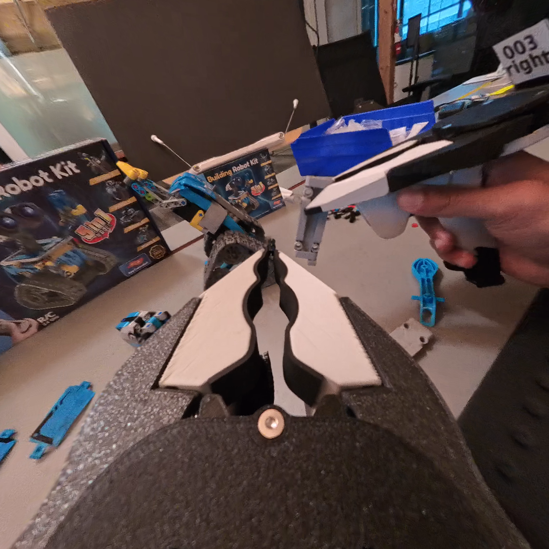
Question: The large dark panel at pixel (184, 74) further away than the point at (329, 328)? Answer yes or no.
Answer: Yes

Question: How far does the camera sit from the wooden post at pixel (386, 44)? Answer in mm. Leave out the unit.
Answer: 3270

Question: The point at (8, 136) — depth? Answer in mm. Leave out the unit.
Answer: 2694

